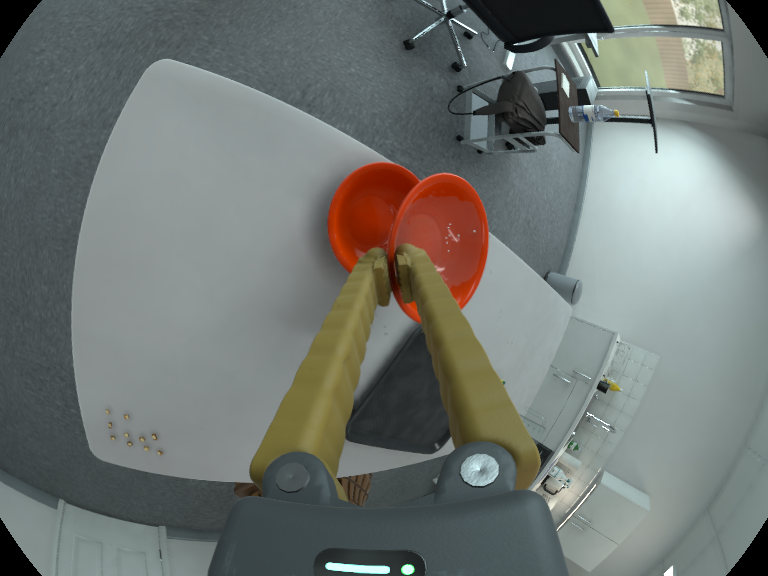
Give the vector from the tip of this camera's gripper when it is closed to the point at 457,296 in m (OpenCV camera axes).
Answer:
(0.076, 0.025, 0.068)

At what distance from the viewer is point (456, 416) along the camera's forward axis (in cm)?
7.5

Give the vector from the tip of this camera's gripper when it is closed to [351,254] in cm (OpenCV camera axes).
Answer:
(-5.0, -2.7, 10.9)

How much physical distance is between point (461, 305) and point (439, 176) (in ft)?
0.473

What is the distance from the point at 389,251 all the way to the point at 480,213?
0.136 meters

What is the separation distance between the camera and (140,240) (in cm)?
21.2

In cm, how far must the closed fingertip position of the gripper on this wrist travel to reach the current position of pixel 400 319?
21.9

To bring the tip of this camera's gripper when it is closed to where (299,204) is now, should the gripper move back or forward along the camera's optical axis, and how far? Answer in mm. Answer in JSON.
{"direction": "forward", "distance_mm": 73}

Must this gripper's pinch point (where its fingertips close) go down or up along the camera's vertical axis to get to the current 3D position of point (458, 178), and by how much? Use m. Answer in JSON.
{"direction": "up", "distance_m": 0.093}

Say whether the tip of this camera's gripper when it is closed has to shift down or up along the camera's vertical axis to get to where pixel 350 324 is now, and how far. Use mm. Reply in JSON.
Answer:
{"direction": "down", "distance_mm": 33}

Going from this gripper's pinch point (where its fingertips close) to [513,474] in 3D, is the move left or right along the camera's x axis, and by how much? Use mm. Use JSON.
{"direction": "right", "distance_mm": 21}

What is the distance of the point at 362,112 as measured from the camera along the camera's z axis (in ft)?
3.335

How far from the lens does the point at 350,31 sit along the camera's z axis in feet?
2.762

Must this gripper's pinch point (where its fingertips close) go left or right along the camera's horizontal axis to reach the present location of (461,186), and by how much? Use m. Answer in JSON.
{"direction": "right", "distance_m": 0.070}

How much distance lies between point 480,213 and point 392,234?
0.131m

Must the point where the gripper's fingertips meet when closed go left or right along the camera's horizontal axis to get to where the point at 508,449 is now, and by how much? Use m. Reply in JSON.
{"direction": "right", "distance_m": 0.024}

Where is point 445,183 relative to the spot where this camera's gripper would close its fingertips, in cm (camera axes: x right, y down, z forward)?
(5.1, -8.5, 0.9)

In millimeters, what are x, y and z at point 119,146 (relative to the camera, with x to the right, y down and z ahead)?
(-294, -157, 164)

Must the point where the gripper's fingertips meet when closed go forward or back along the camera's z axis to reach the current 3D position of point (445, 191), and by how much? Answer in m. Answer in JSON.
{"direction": "forward", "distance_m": 0.027}

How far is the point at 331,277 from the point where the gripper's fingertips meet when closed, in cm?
14.6
